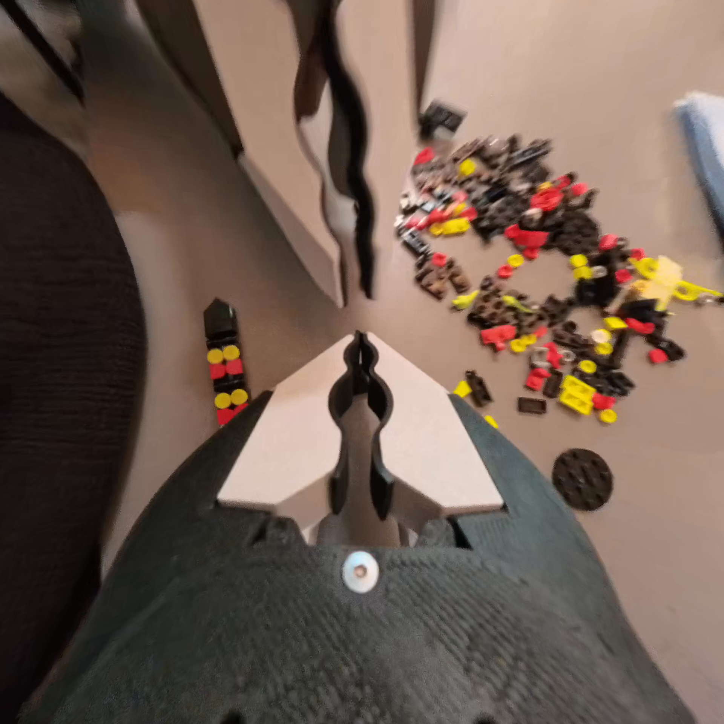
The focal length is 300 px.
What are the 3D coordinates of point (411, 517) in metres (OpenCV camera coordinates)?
(0.012, 0.037, 0.071)

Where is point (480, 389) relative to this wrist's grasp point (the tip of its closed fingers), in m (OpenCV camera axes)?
(0.067, 0.030, 0.019)

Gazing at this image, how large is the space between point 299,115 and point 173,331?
5.15 inches

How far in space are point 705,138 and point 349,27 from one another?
27.8cm

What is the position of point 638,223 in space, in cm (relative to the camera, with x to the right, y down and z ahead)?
(18.7, -9.3, 20.5)

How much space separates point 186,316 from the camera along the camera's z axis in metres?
0.174

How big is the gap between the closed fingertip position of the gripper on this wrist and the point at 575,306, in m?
0.136

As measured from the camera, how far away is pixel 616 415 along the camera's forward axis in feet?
0.580

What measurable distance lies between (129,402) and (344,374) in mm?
124

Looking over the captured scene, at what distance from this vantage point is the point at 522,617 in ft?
0.148

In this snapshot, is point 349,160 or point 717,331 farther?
point 717,331

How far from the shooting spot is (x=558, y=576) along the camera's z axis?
0.174ft

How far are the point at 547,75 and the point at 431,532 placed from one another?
324 mm

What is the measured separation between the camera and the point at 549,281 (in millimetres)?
193

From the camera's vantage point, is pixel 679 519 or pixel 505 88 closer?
pixel 679 519

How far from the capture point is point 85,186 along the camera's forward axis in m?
0.169

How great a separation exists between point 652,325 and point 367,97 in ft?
0.669

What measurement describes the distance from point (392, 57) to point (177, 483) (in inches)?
5.60

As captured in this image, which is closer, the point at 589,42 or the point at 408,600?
the point at 408,600

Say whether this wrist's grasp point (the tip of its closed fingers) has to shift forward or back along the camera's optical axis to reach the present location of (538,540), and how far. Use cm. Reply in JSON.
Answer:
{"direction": "back", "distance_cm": 9.5}

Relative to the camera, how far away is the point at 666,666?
15.0 centimetres

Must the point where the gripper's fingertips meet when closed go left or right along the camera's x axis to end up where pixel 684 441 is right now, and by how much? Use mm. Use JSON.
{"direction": "right", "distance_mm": 187}

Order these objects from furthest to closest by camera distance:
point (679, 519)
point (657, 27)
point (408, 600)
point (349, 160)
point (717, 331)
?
point (657, 27)
point (717, 331)
point (679, 519)
point (349, 160)
point (408, 600)

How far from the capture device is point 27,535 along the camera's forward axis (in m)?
0.125

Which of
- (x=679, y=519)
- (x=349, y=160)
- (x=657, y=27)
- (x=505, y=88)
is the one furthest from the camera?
(x=657, y=27)

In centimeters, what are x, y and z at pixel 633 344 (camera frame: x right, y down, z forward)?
(16.7, -1.1, 18.7)

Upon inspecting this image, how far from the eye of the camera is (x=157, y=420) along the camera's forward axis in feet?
0.532
